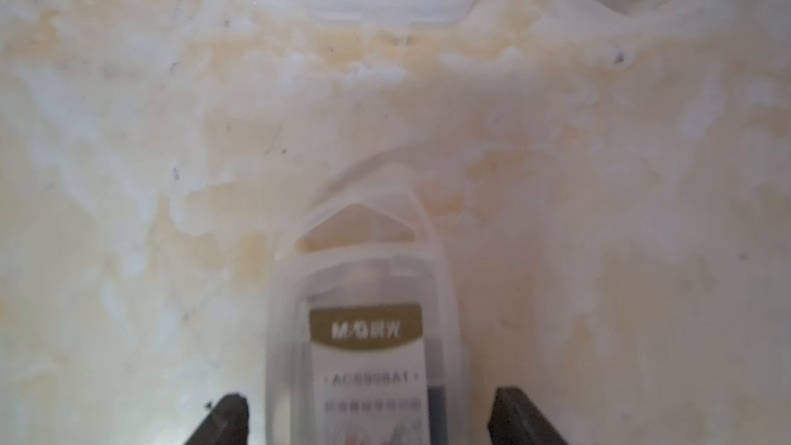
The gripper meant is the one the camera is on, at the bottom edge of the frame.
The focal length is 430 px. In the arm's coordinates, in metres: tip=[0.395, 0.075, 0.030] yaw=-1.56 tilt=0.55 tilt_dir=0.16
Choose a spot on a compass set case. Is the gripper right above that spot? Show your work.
Compass set case: at (367, 335)
Going straight down, the gripper lands at: (366, 432)
Offset right in the image: about 0.000 m
Offset up in the image: about 0.022 m
Image right, in the arm's axes = (cos(yaw), sin(yaw)) = (cos(-1.56), sin(-1.56)) = (0.011, -1.000)
Image up, in the arm's axes = (-sin(yaw), cos(yaw)) = (1.000, 0.011)
Move = offset right * image right + offset up * image up = 0.000 * (0.011, -1.000) + 0.022 * (1.000, 0.011) = (0.022, 0.000) m
Target = tip + move = (0.395, 0.075) + (0.022, 0.000) = (0.417, 0.075) m
Length of the move = sqrt(0.022^2 + 0.000^2) = 0.022 m
Lined up (within 0.02 m)? 0.022 >= 0.02, so no
